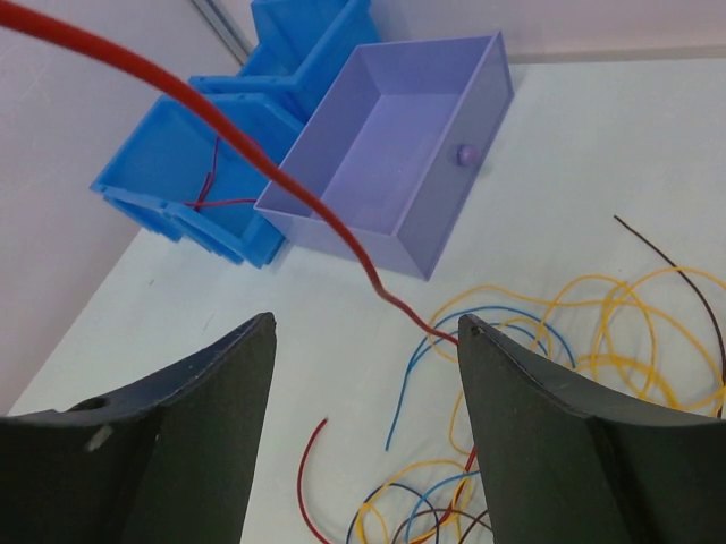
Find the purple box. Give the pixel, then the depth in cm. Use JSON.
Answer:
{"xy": [391, 147], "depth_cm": 48.0}

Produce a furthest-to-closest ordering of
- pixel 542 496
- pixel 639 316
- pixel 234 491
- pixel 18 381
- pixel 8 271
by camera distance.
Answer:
pixel 18 381 → pixel 8 271 → pixel 639 316 → pixel 234 491 → pixel 542 496

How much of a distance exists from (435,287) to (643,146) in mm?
203

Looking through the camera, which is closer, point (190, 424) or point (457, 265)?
point (190, 424)

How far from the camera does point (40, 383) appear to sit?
1.855ft

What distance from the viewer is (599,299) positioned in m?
0.312

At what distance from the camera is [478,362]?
4.85 inches

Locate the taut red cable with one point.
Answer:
[261,159]

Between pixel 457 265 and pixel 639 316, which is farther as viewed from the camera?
pixel 457 265

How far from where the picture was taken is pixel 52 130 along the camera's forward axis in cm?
56.4

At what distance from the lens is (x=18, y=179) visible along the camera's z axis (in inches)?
21.64

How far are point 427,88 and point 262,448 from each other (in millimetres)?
402

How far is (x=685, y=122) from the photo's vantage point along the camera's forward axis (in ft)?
1.146

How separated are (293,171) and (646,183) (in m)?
0.310

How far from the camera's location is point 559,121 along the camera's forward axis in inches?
15.96

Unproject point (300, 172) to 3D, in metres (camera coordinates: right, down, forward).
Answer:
(-0.069, -0.104, 0.453)

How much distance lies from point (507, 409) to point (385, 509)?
9.81 inches

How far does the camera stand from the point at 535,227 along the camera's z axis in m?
0.363

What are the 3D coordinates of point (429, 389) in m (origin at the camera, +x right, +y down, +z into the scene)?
(0.046, 0.086, 0.334)

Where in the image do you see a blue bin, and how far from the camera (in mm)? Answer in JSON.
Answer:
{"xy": [159, 153], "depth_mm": 559}
